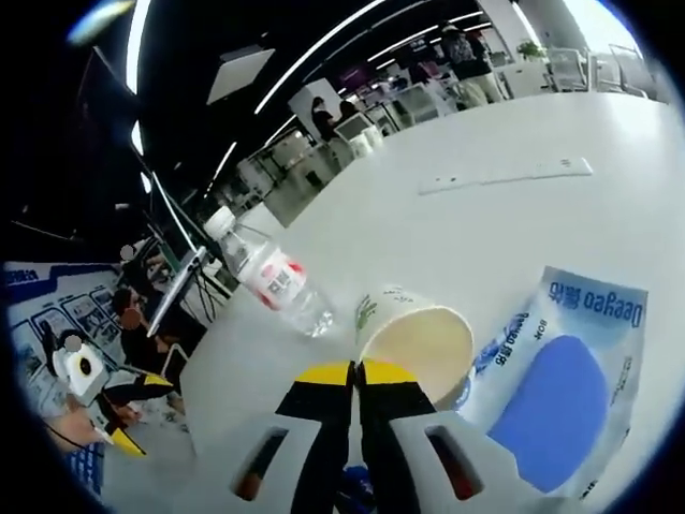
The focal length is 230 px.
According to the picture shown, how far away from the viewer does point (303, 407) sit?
65 mm

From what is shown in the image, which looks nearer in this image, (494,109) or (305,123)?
(494,109)

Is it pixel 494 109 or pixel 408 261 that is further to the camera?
pixel 494 109

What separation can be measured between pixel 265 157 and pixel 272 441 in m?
5.407

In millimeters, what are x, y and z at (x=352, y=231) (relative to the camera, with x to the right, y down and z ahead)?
(18, -47, 410)

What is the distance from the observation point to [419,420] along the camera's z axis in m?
0.053

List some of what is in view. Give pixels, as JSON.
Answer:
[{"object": "blue packet", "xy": [563, 393]}]

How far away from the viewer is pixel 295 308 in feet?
0.746

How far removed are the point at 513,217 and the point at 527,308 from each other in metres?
0.133

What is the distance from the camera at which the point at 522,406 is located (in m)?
0.074

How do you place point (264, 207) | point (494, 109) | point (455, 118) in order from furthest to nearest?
point (264, 207) > point (455, 118) > point (494, 109)

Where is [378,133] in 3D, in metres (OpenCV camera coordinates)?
(0.151, -0.541, 0.880)

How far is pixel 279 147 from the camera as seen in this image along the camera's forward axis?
4.595 metres

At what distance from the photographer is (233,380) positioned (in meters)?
0.289

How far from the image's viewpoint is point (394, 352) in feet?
0.338

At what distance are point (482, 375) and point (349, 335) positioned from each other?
0.150 meters

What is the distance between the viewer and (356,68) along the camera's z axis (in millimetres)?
2454
